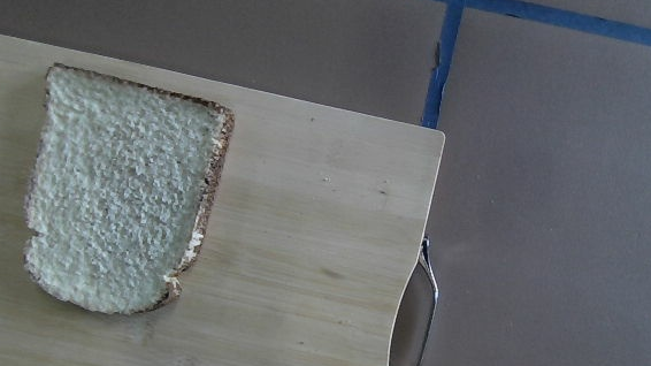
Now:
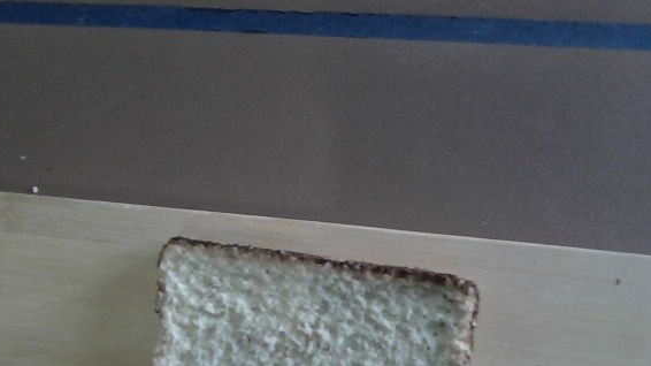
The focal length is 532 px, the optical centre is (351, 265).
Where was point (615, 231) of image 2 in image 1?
[323, 93]
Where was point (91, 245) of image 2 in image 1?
[5, 64]
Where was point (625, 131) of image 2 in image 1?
[337, 33]
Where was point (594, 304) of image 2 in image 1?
[298, 131]
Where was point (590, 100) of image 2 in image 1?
[321, 11]
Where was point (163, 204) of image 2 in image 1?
[54, 44]
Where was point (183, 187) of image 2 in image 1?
[67, 34]
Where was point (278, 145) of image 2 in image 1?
[131, 14]
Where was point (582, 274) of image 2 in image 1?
[295, 113]
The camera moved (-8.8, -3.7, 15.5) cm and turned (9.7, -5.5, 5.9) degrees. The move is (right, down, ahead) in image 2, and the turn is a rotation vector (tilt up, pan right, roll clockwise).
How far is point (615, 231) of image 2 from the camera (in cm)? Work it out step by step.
Same point in image 1: (323, 93)
Lens distortion: small
Without the rotation = (323, 93) rotated by (-9.7, 5.5, -5.9) degrees = (362, 189)
Disparity in x = 362 - 615 = -253 px
Pixels from centre = 362 - 351 = 11 px
Depth = (focal length * move right - pixels from centre * move ahead) / disparity = (532 * (-8.8) - 11 * 15.5) / (-253) = (-4681.6 - 170.5) / (-253) = -4852.1 / (-253) = 19.2 cm
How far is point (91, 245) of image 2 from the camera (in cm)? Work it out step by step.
Same point in image 1: (5, 64)
Lens distortion: small
Without the rotation = (5, 64) rotated by (-9.7, 5.5, -5.9) degrees = (73, 200)
Disparity in y = 200 - 245 = -45 px
Pixels from centre = 200 - 265 = -65 px
Depth = (focal length * move down - pixels from centre * move ahead) / disparity = (532 * (-3.7) - (-65) * 15.5) / (-45) = (-1968.4 - (-1007.5)) / (-45) = -960.9 / (-45) = 21.4 cm
